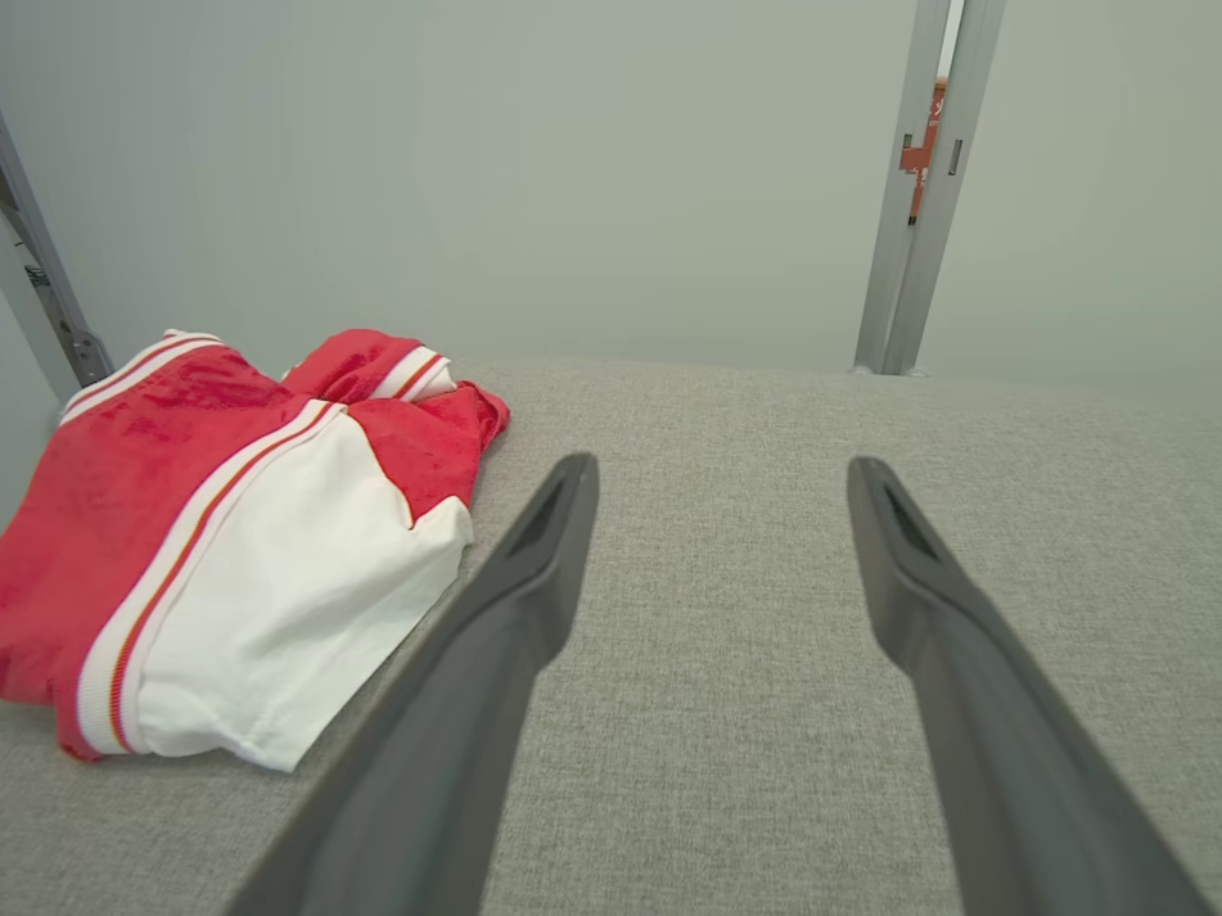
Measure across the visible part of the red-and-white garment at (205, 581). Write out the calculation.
True size ≈ 22.0 cm
Endpoints: (96, 761), (359, 331)
Size in the image = √((359 − 96)² + (761 − 331)²) = 504 px
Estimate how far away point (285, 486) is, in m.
0.23
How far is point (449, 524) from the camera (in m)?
0.25
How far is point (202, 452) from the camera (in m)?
0.24
